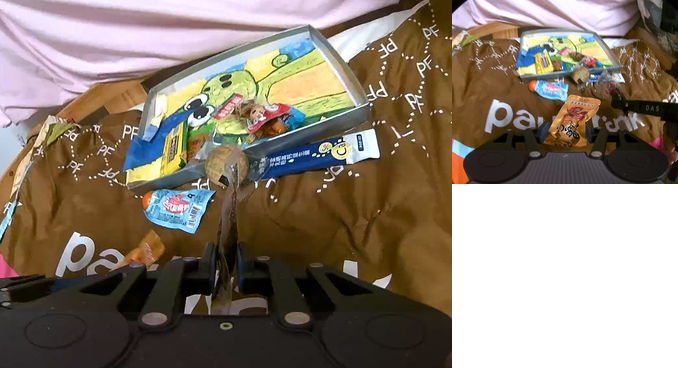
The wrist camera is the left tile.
Looking at the grey tray located at (359, 114) and point (99, 107), the camera sits closer to the grey tray located at (359, 114).
The photo places the brown cloth located at (369, 226) at a depth of 175 millimeters.
Measured from the camera, point (214, 94) is 418 millimeters away.
